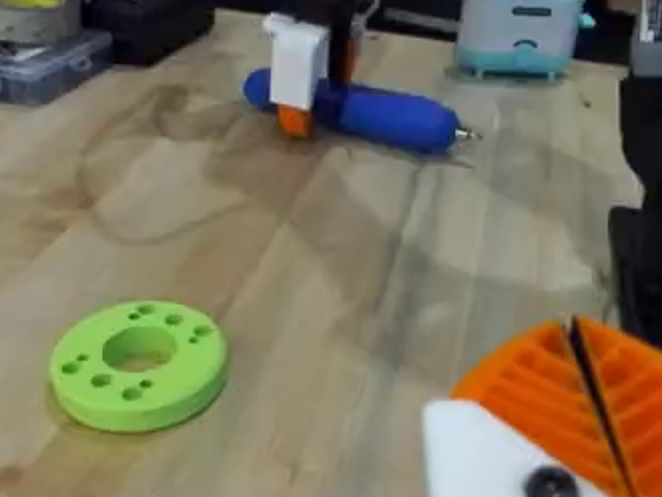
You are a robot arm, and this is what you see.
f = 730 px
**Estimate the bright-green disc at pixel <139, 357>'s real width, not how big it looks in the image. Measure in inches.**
3.4 in wide.

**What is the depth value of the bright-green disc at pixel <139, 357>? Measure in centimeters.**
Estimated at 40.3 cm.

